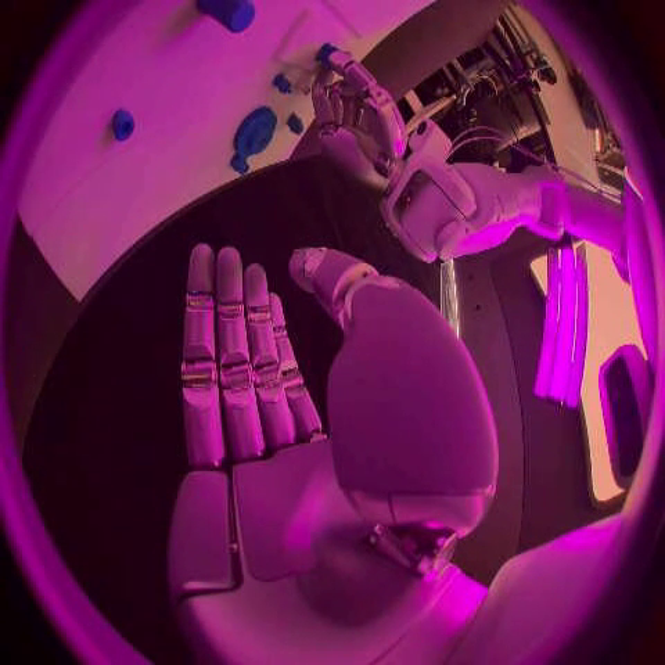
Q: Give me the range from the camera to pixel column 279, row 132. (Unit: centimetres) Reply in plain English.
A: Measured from the camera, pixel column 279, row 132 is 21.9 cm away.
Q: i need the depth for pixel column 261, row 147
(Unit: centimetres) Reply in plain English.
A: Pixel column 261, row 147 appears at a camera distance of 18.9 cm.
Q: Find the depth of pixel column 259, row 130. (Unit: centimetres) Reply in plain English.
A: In camera coordinates, pixel column 259, row 130 has a depth of 16.6 cm.
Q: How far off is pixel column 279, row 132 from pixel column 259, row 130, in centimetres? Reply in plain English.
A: Pixel column 259, row 130 and pixel column 279, row 132 sit about 7.5 cm from each other.
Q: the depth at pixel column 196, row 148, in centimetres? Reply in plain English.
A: Looking through the camera, pixel column 196, row 148 is about 12.4 cm away.
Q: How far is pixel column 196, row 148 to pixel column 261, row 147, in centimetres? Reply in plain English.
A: distance from pixel column 196, row 148 to pixel column 261, row 147 is roughly 9.1 cm
